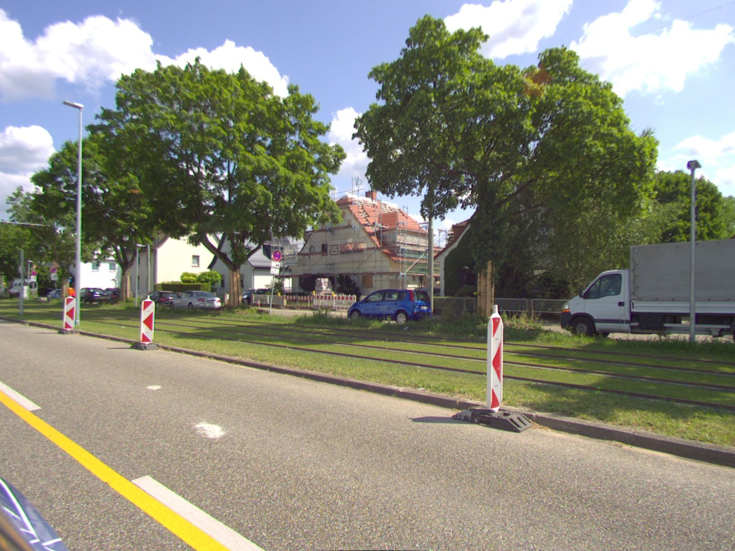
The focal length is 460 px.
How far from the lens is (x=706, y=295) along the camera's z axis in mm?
11870

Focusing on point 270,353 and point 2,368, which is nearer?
point 2,368

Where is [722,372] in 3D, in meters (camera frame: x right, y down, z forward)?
(6.43, 1.71, 8.14)

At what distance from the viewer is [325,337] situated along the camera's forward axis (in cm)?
1464

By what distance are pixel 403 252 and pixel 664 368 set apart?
27.6 m

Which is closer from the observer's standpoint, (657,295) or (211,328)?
(657,295)

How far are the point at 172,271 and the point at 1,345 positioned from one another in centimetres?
5272

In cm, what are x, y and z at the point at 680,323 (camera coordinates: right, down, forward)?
(932, 138, 1344)

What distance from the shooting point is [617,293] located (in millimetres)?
13519

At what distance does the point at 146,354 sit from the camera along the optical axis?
35.6 ft

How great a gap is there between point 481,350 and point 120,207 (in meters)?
34.2

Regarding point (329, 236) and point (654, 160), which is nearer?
point (654, 160)

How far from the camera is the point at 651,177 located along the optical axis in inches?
528

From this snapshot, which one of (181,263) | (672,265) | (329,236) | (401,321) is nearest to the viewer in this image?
(672,265)

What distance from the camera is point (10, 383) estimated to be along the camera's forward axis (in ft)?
23.0

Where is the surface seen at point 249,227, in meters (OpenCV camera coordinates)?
(-6.15, -2.45, 24.12)

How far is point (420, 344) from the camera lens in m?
12.6

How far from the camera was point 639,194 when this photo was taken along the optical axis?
44.6 ft

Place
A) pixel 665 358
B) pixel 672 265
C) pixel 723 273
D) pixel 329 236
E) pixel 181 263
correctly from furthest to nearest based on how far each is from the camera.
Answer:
pixel 181 263 → pixel 329 236 → pixel 672 265 → pixel 723 273 → pixel 665 358

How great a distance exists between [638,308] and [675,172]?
117ft

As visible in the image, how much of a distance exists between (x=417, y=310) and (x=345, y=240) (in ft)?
74.4

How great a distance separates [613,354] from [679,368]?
220 centimetres

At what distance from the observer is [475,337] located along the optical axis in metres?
14.1
